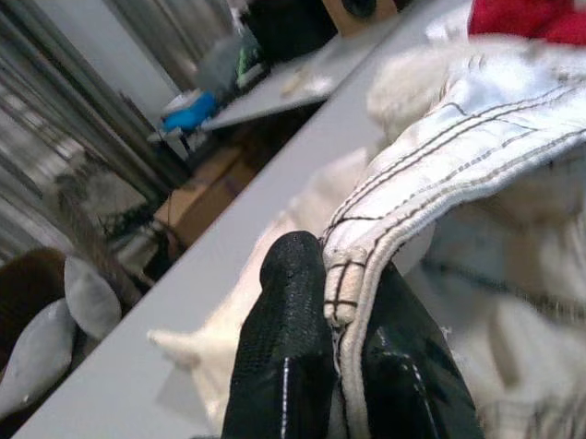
Prompt: The spot at pixel (x=357, y=198) or the spot at pixel (x=300, y=141): which one is farther away from the camera?
Response: the spot at pixel (x=300, y=141)

Prompt: For the log: distance between the spot at pixel (x=375, y=205) and the spot at pixel (x=67, y=356)? No need to be exact.
Response: 1412 millimetres

Prompt: Can you tell if the spot at pixel (x=67, y=356) is closer to the camera than the spot at pixel (x=361, y=268)? Answer yes or no.
Response: no

